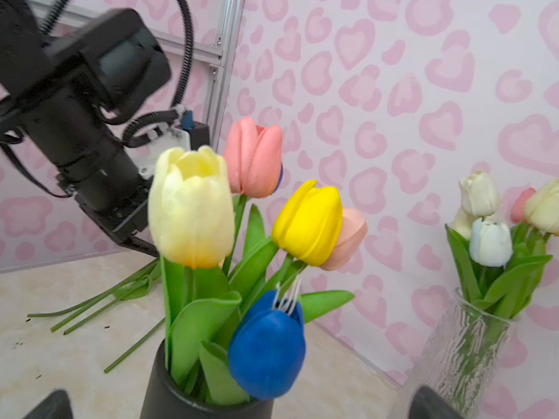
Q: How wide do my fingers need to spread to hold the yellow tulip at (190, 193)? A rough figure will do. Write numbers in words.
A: Three centimetres
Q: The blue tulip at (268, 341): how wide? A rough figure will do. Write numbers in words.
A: Three centimetres
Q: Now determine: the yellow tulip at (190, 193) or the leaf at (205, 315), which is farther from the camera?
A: The leaf
